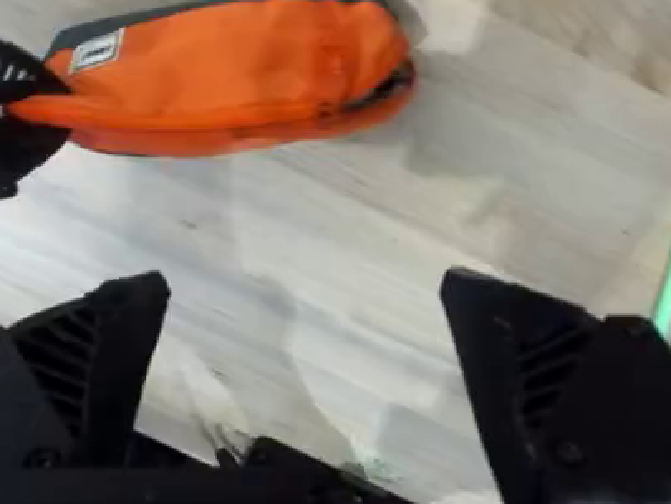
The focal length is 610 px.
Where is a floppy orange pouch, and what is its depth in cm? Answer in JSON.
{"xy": [267, 65], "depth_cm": 27.8}
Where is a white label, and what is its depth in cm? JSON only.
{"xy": [98, 52], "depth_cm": 33.7}
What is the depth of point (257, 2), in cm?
31.0
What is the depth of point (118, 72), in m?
0.32
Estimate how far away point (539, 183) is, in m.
0.36
